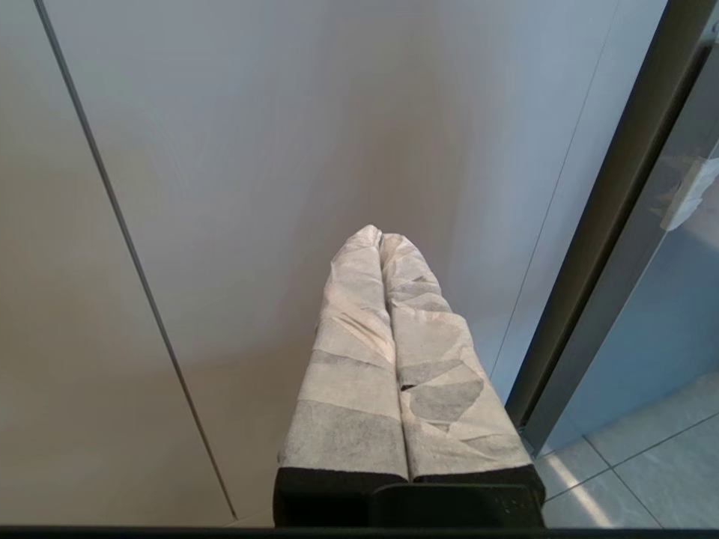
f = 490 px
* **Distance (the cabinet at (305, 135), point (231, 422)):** 375 mm
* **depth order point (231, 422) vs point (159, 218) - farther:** point (231, 422)
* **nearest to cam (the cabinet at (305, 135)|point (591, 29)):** the cabinet at (305, 135)
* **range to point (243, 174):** 383 mm
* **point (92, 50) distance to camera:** 284 mm
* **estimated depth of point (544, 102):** 486 mm
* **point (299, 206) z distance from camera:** 429 mm
